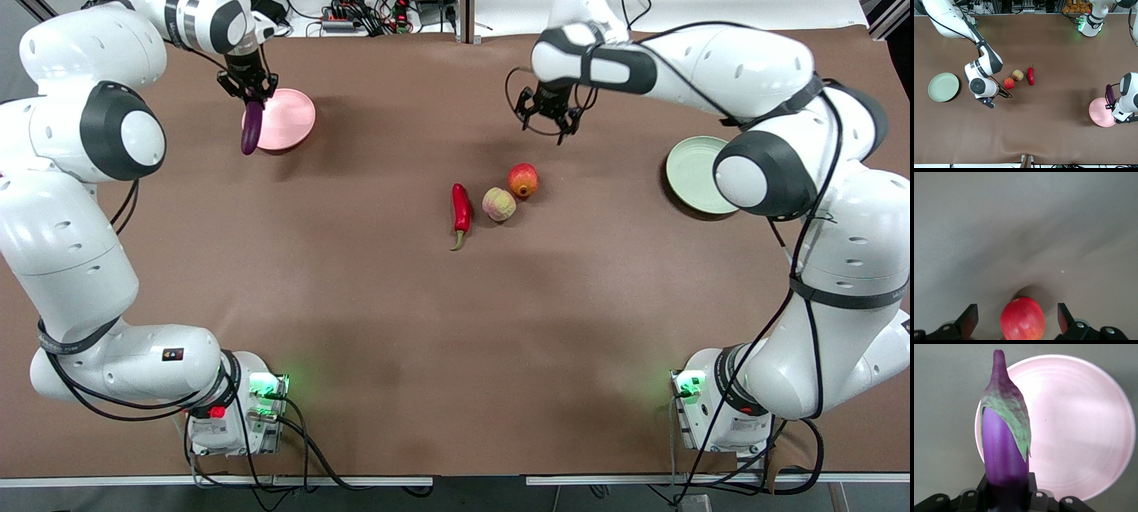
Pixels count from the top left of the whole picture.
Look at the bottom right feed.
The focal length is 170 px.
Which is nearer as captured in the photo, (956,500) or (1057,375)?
(956,500)

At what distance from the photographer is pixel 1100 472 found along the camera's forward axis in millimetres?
224

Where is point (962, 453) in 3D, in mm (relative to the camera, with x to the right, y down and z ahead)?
(-103, 42, 274)

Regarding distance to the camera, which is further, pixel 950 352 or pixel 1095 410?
pixel 950 352

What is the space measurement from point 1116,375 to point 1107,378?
0.03 m

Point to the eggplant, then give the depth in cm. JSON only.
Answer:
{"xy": [1003, 448], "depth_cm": 11.2}

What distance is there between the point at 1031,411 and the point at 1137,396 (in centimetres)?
12.8

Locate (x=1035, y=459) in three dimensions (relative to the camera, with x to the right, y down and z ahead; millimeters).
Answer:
(13, 45, 243)

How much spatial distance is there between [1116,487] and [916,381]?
1.090 ft

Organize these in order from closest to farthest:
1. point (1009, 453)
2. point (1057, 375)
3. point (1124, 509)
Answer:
1. point (1009, 453)
2. point (1057, 375)
3. point (1124, 509)

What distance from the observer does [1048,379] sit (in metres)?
0.21

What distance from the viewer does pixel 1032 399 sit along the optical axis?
21.8 centimetres

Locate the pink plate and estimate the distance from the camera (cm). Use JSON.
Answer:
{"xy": [1085, 430], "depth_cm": 22.0}

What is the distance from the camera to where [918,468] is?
0.30 m

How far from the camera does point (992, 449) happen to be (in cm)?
11.4

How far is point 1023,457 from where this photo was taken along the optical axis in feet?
0.39

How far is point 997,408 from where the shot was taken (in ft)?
0.34

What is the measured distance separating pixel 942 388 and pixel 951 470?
137 millimetres

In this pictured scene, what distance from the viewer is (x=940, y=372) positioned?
0.24 m
